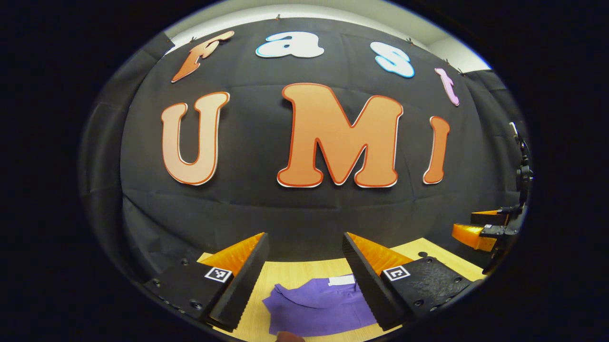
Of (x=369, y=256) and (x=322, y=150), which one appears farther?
(x=322, y=150)

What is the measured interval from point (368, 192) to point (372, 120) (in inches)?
10.06

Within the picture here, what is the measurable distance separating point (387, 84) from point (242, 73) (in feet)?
1.642

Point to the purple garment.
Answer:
(319,306)

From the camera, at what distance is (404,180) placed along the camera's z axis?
462 millimetres

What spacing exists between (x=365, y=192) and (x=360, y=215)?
9.6 cm

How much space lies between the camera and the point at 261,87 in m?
0.366

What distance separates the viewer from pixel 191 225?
0.429 metres

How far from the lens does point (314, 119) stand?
0.394 metres

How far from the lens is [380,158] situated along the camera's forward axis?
0.431 meters

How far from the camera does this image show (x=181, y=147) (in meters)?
0.373

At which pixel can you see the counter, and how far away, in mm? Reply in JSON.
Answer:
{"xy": [295, 273], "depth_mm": 461}

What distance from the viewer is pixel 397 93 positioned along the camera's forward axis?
408 millimetres

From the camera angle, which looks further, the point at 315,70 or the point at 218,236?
the point at 218,236

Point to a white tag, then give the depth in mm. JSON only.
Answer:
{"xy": [342, 280], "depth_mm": 420}

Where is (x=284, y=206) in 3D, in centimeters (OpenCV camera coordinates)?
(-5.8, 11.3, 43.9)

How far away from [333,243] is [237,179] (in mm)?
417

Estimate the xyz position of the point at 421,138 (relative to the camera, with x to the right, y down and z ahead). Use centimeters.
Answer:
(44.9, -15.0, 43.7)

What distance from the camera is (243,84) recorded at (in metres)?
0.359

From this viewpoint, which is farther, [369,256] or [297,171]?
[297,171]
